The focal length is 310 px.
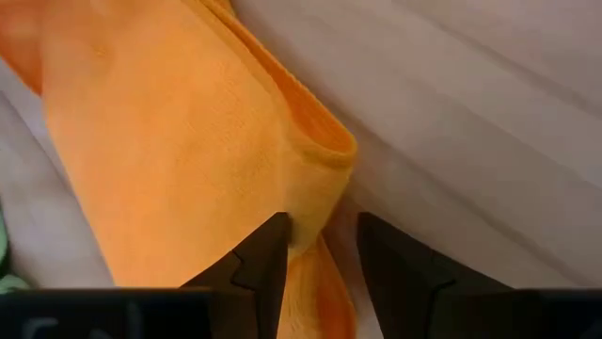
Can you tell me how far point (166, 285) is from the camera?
0.162 metres

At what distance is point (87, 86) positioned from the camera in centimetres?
18.0

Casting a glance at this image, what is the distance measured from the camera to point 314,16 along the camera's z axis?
118 mm

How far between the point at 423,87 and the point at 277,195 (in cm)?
6.4

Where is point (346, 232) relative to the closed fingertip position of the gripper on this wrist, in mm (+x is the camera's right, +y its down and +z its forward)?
(8, 5, 9)

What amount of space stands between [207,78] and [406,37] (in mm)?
83

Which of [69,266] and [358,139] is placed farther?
[69,266]

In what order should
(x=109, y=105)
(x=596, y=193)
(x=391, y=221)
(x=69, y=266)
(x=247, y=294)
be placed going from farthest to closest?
(x=69, y=266) → (x=109, y=105) → (x=391, y=221) → (x=596, y=193) → (x=247, y=294)

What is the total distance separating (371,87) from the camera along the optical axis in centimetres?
10.9

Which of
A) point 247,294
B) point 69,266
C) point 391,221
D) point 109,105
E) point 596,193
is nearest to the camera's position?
point 247,294

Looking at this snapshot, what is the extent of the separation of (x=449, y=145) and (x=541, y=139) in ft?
0.078

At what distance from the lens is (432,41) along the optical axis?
3.85 inches

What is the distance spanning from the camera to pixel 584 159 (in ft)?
0.267

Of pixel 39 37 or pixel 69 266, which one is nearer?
pixel 39 37

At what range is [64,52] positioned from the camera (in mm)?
182

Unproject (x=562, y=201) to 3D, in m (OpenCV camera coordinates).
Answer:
(0.073, 0.009, 0.084)

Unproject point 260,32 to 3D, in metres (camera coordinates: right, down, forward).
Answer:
(-0.017, -0.059, 0.131)

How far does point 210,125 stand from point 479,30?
4.17 inches

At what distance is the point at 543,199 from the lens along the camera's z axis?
8.7 cm

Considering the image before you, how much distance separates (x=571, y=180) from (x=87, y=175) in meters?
0.230

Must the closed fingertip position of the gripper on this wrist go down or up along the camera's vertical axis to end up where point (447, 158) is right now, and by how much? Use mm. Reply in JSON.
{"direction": "up", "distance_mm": 22}

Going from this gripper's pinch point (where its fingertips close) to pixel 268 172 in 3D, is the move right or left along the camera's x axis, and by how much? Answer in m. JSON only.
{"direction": "left", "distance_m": 0.023}

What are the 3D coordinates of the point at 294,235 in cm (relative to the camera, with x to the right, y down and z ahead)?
(-0.1, 2.4, 11.1)

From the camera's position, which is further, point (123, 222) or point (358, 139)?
point (123, 222)

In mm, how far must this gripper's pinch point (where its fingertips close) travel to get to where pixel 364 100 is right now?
46

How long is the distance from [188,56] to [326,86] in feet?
0.219

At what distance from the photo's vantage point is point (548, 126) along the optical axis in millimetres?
85
